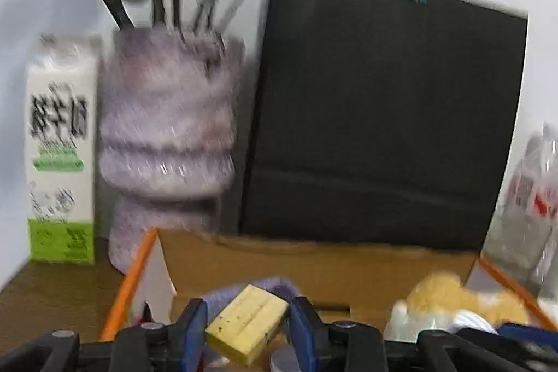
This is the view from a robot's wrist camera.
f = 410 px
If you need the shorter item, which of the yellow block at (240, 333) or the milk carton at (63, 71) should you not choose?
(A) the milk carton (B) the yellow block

A

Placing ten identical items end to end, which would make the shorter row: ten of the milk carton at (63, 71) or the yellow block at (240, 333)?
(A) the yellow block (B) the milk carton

A

